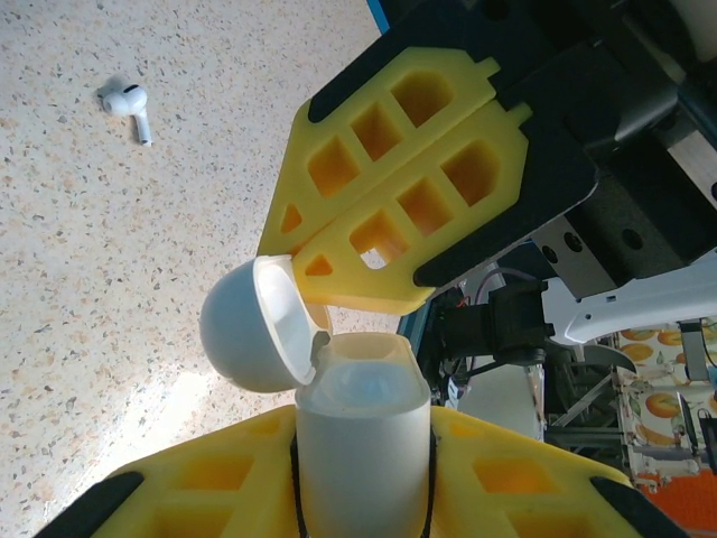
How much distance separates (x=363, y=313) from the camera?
1.360 ft

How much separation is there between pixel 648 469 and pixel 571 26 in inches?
140.15

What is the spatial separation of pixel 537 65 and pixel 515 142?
0.016m

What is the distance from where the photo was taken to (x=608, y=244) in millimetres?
117

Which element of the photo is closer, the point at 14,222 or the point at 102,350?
the point at 14,222

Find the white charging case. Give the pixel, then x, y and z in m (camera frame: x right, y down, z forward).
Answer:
[364, 392], at (0.001, 0.019, 0.066)

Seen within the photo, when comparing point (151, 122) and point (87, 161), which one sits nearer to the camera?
point (87, 161)

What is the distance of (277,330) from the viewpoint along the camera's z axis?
0.073 m

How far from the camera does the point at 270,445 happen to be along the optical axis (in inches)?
2.74

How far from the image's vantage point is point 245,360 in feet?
0.228

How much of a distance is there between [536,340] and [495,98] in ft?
1.335

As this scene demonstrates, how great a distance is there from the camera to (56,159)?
0.687 ft

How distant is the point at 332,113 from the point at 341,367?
0.053 meters

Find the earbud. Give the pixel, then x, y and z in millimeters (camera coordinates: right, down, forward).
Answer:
(127, 103), at (-125, -89, 234)

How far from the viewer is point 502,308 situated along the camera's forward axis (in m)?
0.481

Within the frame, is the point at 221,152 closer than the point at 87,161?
No

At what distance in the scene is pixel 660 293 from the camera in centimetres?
37.4

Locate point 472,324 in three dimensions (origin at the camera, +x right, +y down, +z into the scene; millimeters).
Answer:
(133, 65, 509)

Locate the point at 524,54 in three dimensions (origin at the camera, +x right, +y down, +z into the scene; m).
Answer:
(0.032, -0.042, 0.084)
